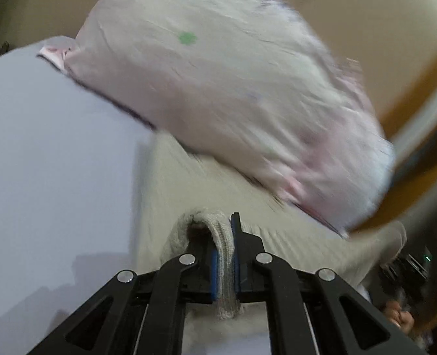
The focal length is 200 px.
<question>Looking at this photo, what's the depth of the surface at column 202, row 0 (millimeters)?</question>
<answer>about 196 mm</answer>
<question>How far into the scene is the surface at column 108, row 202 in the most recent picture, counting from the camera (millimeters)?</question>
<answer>about 170 mm</answer>
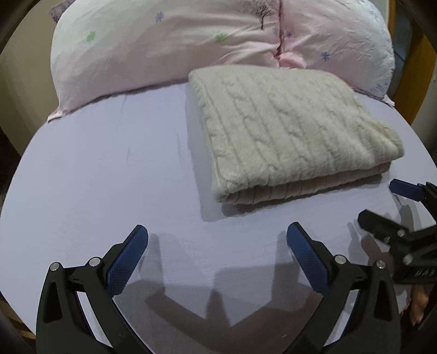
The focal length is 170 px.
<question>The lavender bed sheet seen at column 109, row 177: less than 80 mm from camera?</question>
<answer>no</answer>
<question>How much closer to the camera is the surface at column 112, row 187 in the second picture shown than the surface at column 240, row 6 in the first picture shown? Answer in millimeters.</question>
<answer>75 mm</answer>
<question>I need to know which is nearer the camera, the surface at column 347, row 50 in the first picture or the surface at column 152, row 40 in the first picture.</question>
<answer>the surface at column 152, row 40 in the first picture</answer>
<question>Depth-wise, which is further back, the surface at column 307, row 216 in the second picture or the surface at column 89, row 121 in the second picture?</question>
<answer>the surface at column 89, row 121 in the second picture</answer>
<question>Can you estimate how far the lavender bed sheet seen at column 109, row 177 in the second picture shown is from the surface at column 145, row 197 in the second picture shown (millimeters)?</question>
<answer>about 52 mm</answer>
